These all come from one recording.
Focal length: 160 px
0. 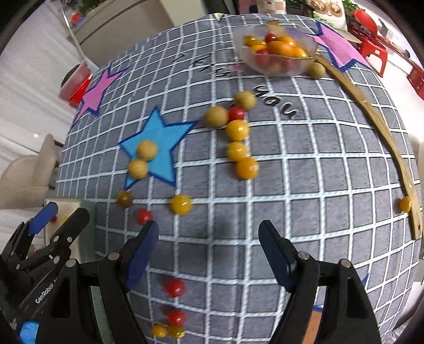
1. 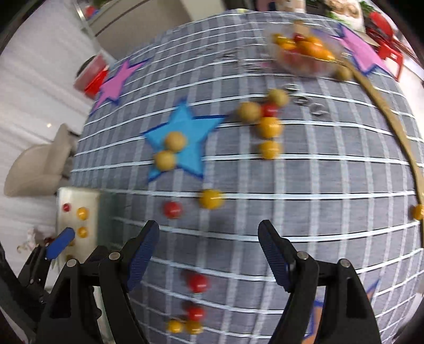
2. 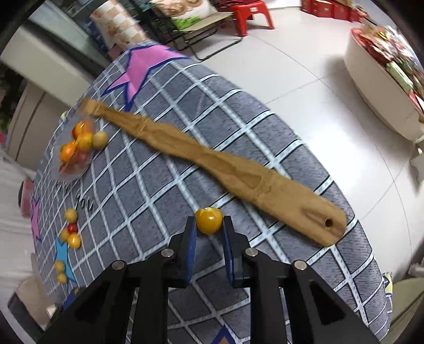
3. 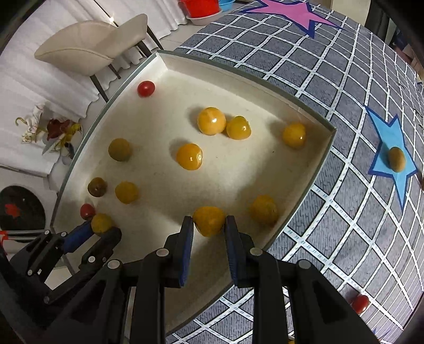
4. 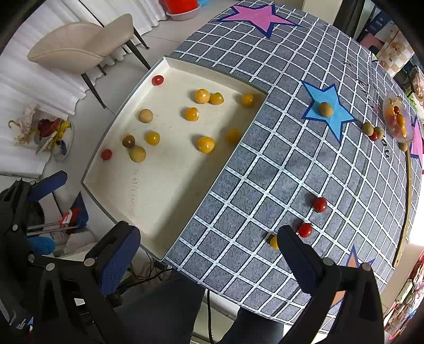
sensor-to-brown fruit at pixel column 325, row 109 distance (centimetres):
19.4
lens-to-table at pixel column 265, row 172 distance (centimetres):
22.4
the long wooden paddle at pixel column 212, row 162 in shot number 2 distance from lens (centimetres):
13.7
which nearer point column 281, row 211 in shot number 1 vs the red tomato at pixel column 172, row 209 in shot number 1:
point column 281, row 211 in shot number 1
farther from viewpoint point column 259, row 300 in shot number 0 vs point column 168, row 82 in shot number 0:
point column 168, row 82 in shot number 0
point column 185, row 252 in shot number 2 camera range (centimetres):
7.7
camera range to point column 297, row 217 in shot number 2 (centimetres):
10.6
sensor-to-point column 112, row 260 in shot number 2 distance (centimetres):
15.7
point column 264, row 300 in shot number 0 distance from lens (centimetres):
12.7
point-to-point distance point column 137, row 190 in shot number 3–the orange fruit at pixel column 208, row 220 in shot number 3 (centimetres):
7.8
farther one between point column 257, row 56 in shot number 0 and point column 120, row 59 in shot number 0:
point column 120, row 59 in shot number 0
